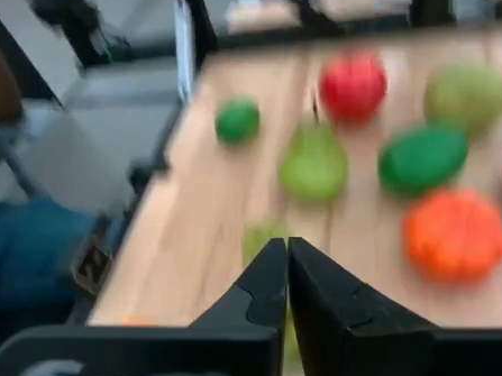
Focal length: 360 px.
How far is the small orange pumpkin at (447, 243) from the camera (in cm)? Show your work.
Real span ~ 7.3 cm
Edge pixels: (421, 270), (488, 203)
Span in the image = sqrt((488 - 421)**2 + (270 - 203)**2) = 95 px
Distance = focal length * real span / span in the image = 360 * 7.3 / 95 = 27.7 cm
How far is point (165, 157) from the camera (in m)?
0.485
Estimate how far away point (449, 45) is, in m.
0.497
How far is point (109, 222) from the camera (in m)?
0.407
